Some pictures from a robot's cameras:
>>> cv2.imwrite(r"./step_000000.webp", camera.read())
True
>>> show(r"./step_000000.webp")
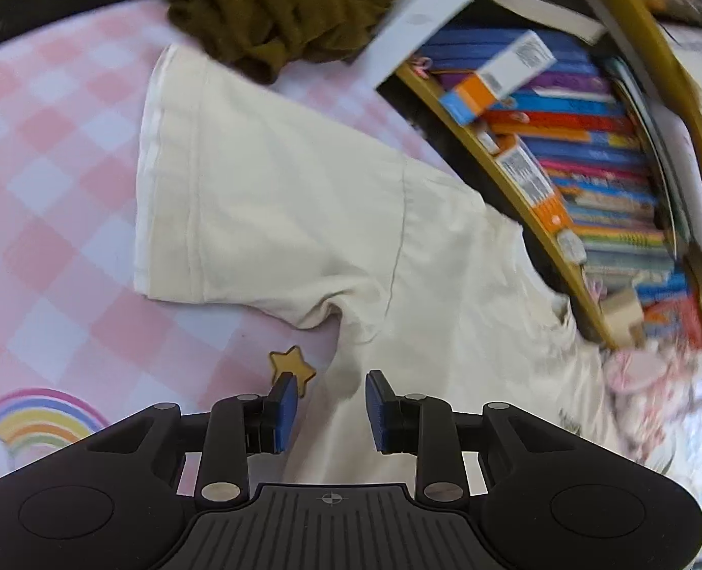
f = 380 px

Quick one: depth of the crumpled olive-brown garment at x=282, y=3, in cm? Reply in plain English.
Somewhere near 21.7 centimetres.

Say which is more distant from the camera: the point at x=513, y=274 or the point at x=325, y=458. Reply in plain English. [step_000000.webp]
It's the point at x=513, y=274.

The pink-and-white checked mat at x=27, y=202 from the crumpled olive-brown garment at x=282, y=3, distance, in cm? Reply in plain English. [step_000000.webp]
My estimate is 21.7 centimetres.

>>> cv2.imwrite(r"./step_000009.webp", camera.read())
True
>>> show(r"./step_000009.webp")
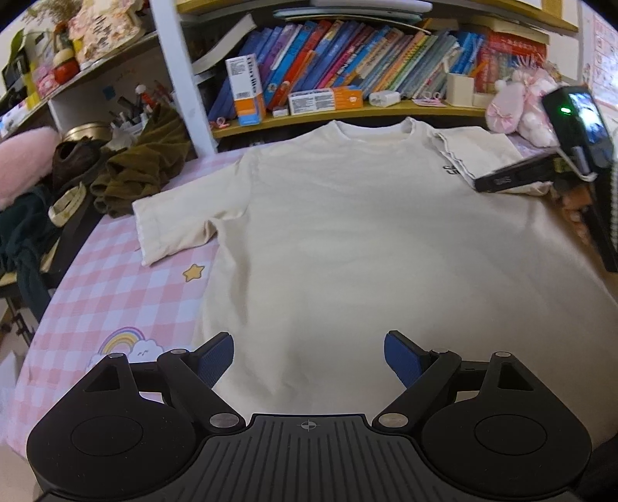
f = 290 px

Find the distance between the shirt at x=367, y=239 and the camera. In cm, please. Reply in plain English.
Around 28.6 centimetres.

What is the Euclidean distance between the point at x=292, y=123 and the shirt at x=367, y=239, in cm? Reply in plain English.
I'd say 36.0 centimetres.

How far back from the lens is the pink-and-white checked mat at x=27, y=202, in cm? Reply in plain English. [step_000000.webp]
Roughly 11.5 centimetres from the viewpoint.

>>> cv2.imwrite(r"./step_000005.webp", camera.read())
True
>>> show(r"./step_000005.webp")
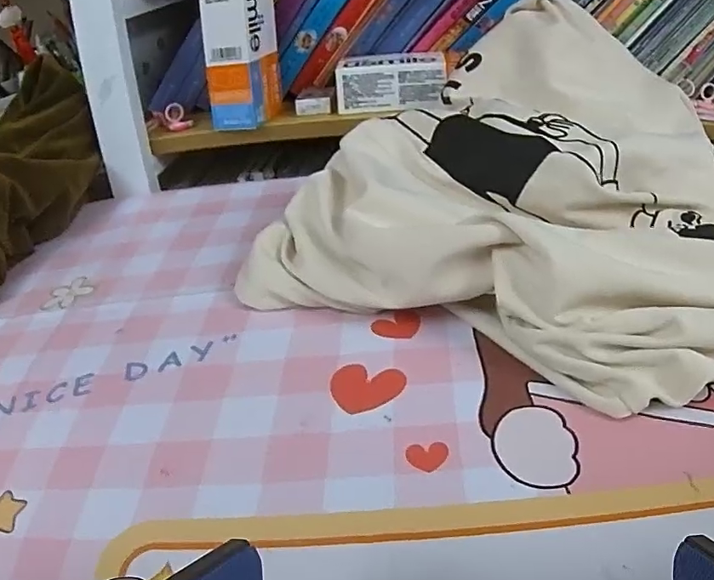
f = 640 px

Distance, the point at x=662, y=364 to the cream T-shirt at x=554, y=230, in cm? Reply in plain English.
approx 7.9 centimetres

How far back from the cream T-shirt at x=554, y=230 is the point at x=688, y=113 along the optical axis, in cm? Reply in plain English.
About 15.2 centimetres further away.

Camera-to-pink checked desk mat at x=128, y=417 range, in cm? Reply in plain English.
The depth is 28.2 centimetres.

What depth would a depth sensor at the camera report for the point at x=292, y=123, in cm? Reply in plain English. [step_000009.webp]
Its depth is about 52.2 centimetres.

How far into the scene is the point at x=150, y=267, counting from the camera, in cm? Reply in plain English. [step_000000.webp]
The depth is 14.6 centimetres.

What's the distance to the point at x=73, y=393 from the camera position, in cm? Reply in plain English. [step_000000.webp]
The camera is 10.5 centimetres from the point at x=73, y=393.

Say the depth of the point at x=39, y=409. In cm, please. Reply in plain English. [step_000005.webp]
The depth is 29.6 centimetres.

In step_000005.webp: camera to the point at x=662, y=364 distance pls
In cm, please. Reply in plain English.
I'd estimate 24.1 centimetres.

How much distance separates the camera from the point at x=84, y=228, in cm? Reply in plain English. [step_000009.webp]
The point at x=84, y=228 sits about 39.8 centimetres away.

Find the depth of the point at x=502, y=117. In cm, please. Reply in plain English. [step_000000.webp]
About 44.4 centimetres from the camera.

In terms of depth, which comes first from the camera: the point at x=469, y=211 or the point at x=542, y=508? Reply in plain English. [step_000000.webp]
The point at x=542, y=508 is the nearer one.

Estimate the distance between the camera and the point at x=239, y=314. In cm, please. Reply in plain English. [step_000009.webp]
Approximately 24.2 centimetres.

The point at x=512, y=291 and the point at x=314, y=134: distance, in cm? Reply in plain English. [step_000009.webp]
42.0 centimetres or so.

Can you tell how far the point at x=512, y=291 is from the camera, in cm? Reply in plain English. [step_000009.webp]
Somewhere near 21.5 centimetres.

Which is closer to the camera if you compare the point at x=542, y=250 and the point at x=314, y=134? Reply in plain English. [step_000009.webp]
The nearer one is the point at x=542, y=250.

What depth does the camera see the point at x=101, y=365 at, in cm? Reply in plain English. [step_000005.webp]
The camera is 32.0 centimetres from the point at x=101, y=365.

